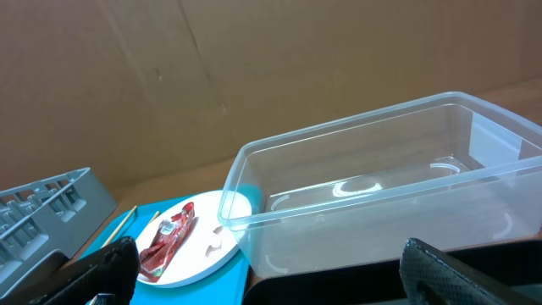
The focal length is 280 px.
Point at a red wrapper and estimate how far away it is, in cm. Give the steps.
Position in the image: (157, 255)
Endpoints: (143, 274), (191, 202)
Span in pixels = sqrt((191 - 143)**2 + (274 - 202)**2) = 87 px
True span ~ 12.9 cm
Distance from the camera = focal length * true span / span in pixels = 280 * 12.9 / 87 = 41.5 cm
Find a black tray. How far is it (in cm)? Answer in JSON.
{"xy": [364, 284], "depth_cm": 24.8}
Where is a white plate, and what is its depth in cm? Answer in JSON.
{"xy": [198, 259], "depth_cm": 36.7}
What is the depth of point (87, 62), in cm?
57.0
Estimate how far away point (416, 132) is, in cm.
39.5
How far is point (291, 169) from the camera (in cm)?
43.1
